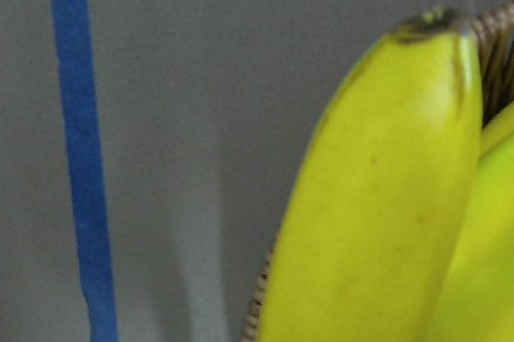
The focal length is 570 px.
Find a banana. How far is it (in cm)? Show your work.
Position in the image: (376, 210)
Edges: (276, 244), (443, 278)
Apparent span = sqrt((443 - 276)^2 + (278 - 244)^2) = 170 px
Physical span ≈ 3.6 cm
Depth = focal length * physical span / apparent span = 570 * 3.6 / 170 = 12.1 cm
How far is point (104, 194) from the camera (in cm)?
17.7
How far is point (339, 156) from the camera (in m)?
0.11
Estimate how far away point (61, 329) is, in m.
0.18
